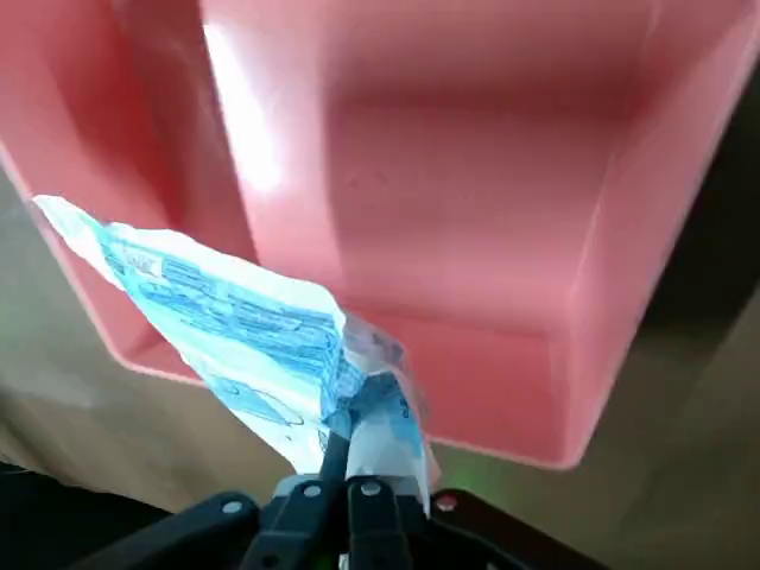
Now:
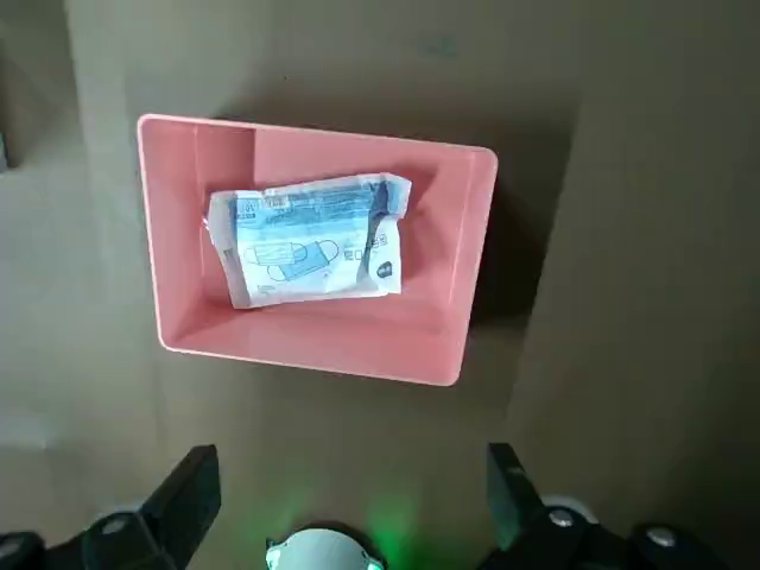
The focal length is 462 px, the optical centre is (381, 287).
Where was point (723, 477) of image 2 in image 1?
out of view
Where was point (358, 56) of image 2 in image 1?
out of view
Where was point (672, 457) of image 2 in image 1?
out of view
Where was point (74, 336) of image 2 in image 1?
[76, 303]
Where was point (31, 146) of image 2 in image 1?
out of view
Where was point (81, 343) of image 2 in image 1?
[86, 311]
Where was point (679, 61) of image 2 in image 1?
out of view
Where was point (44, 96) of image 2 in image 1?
out of view
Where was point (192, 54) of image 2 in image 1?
out of view
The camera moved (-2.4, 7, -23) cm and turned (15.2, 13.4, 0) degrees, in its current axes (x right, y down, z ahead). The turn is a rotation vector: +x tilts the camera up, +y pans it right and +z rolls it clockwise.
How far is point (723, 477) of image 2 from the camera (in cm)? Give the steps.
Match in image 1: out of view, so can't triangulate
Depth ≈ 61.3 cm
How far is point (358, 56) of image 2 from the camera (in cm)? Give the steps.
Match in image 1: out of view, so can't triangulate
Depth ≈ 46.0 cm
